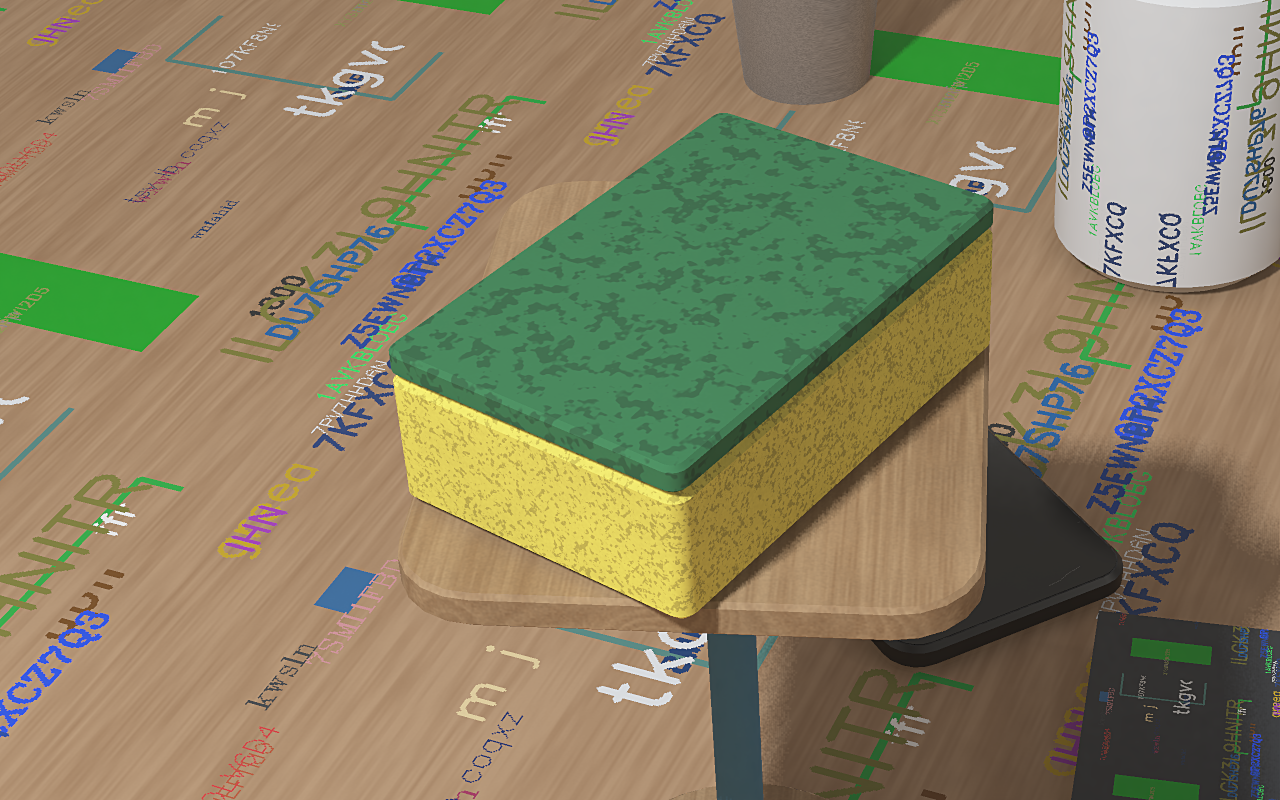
Query: The sponge is how far from the camera, in cm? A rough figure will do.
Result: Depth: 46 centimeters.
Query: Does the sponge stretch wider than 4.7 centimeters? (yes/no)
Result: Yes.
